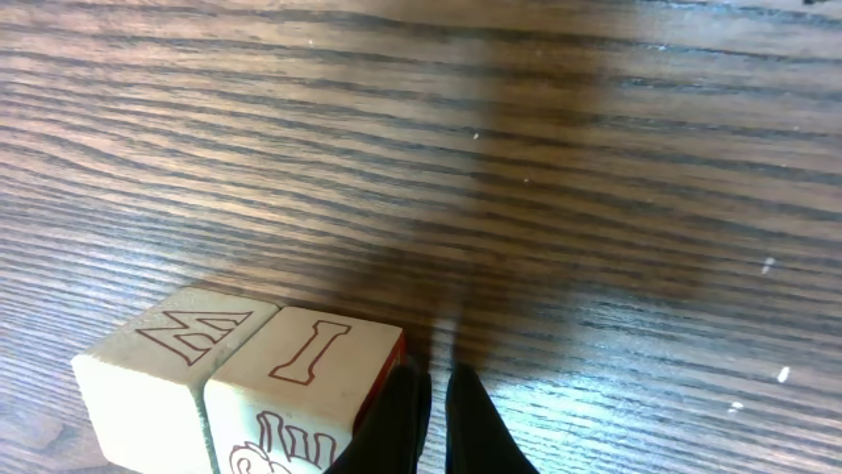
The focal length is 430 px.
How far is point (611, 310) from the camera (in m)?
0.083
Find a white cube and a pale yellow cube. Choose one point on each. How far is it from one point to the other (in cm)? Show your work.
White cube: pixel (291, 390), depth ~ 7.9 cm
Pale yellow cube: pixel (145, 369), depth ~ 8.3 cm
Difference across the image ~ 3.1 cm
Depth difference = 8.3 - 7.9 = 0.4 cm
Distance = sqrt(difference across the image**2 + depth difference**2) = sqrt(3.1**2 + 0.4**2) = 3.1 cm
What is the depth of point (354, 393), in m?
0.079
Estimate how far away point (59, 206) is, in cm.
11.5
